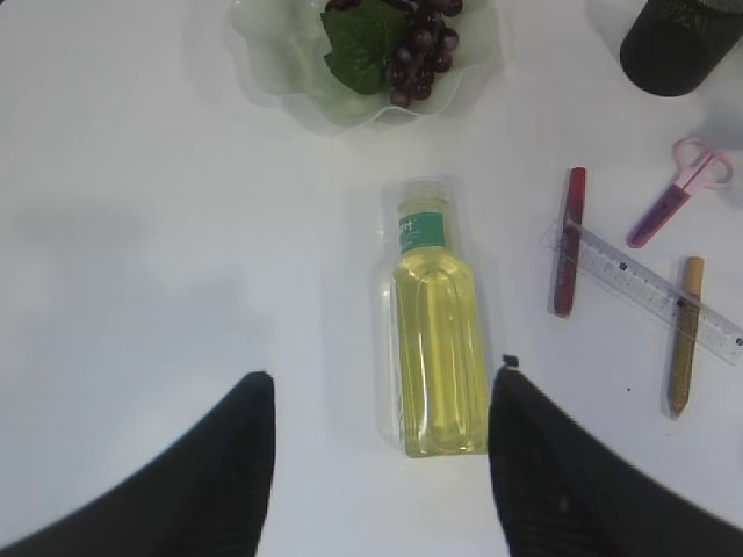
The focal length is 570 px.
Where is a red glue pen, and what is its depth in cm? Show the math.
Pixel: (568, 241)
Edge pixels: (560, 316), (577, 167)
Size in pixels = √((577 - 560)² + (316 - 167)²) = 150 px
Real size ≈ 13.0 cm
Depth = focal length · real size / size in pixels = 570 · 13.0 / 150 = 49.4 cm
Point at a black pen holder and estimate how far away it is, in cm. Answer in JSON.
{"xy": [680, 46], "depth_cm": 46.5}
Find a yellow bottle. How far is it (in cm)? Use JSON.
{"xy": [435, 337], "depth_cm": 39.5}
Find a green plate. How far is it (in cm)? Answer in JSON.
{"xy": [279, 70], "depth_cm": 48.8}
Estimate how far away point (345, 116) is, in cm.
49.2
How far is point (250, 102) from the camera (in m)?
0.517
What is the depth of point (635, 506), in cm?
7.1
